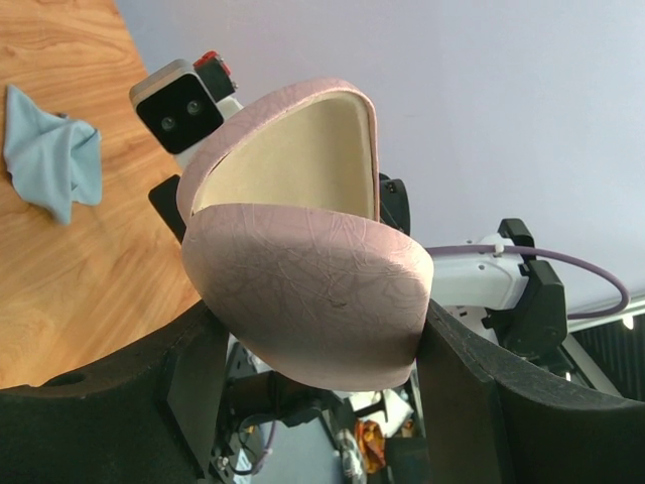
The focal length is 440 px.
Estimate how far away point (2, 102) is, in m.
0.347
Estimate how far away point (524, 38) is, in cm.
65.1
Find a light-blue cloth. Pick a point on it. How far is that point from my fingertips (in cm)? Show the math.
Where the fingertips would meet: pixel (325, 300), depth ~ 14.9 cm
Light-blue cloth: pixel (50, 151), depth ~ 36.0 cm
Forward = object depth - fingertip depth = 36.0 - 14.9 = 21.1 cm
Right of the fingertips ~ -23.0 cm
Down from the fingertips ~ -9.8 cm
Total distance = sqrt(forward**2 + right**2 + down**2) = sqrt(21.1**2 + (-23.0)**2 + (-9.8)**2) = 32.7 cm
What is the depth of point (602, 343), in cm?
418.8
